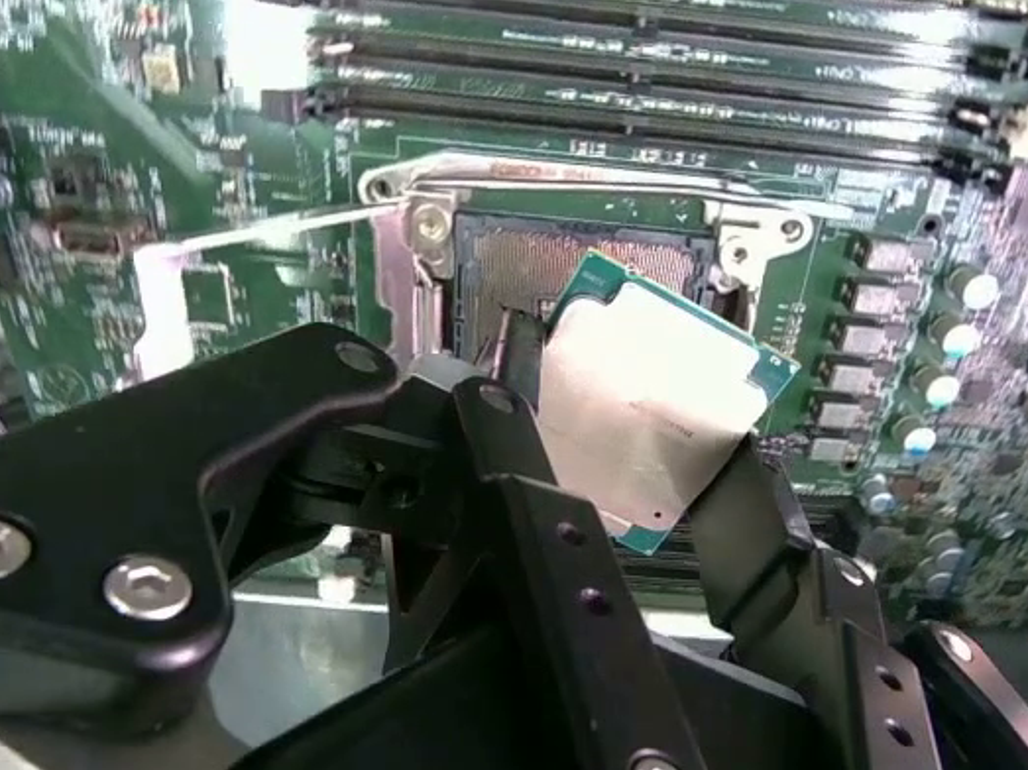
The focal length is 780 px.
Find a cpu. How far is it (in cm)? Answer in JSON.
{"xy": [655, 415], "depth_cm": 14.6}
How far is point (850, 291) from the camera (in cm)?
18.3
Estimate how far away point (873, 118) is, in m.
0.164
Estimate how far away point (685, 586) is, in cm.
23.6
